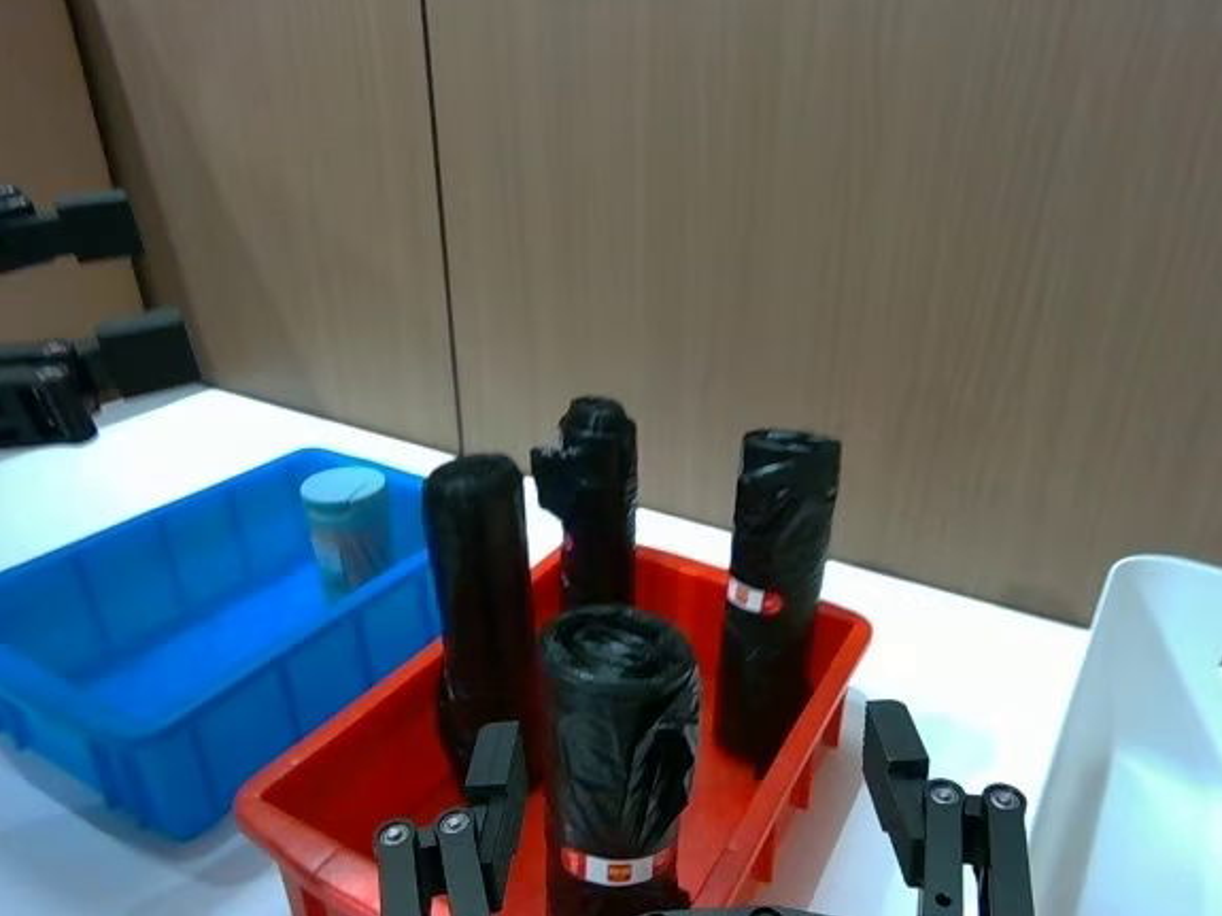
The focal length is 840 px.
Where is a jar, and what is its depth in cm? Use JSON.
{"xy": [343, 521], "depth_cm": 48.7}
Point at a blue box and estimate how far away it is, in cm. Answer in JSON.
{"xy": [171, 625], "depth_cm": 49.9}
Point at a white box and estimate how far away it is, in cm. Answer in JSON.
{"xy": [1146, 689], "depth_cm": 41.4}
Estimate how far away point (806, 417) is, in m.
0.58
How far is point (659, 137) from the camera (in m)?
0.55
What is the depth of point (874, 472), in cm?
56.9
